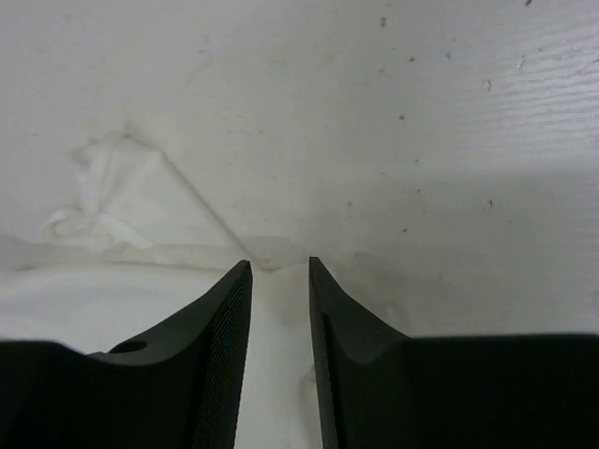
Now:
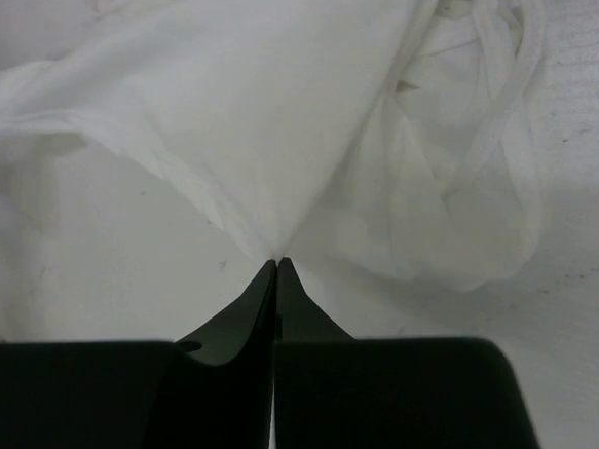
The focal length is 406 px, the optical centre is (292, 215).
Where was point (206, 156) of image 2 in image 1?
hidden
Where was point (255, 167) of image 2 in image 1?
hidden
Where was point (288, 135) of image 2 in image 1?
hidden
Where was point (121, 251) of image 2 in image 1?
hidden
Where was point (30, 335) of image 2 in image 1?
out of view
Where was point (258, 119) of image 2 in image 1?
hidden
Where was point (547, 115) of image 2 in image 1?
hidden
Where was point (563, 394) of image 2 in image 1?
out of view
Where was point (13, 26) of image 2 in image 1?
out of view
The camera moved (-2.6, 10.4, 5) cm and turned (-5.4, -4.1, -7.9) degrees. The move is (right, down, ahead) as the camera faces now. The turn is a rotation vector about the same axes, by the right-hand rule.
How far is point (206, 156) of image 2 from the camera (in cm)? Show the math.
Match in image 1: hidden, so can't triangulate
Depth ≈ 22.0 cm
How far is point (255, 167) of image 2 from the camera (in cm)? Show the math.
Match in image 1: hidden, so can't triangulate
Depth ≈ 20.3 cm
